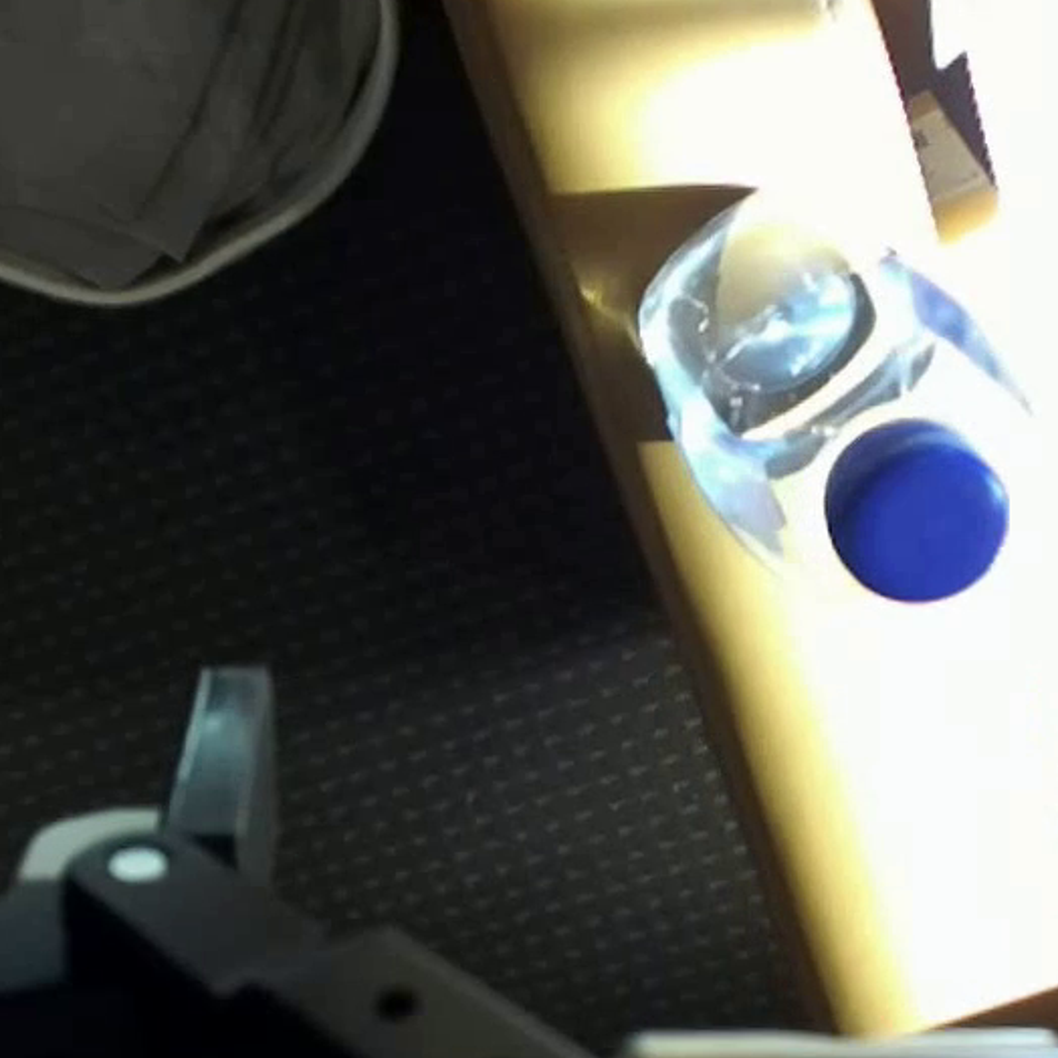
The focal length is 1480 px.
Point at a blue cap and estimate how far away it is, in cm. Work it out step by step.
Pixel: (911, 481)
Edge pixels: (849, 447), (978, 577)
Apparent size = √((978 - 849)² + (577 - 447)²) = 183 px
Actual size ≈ 3.0 cm
Depth = focal length × actual size / apparent size = 1480 × 3.0 / 183 = 24.3 cm
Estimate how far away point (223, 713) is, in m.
0.15
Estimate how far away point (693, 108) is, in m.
0.40
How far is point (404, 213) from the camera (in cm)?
92.3
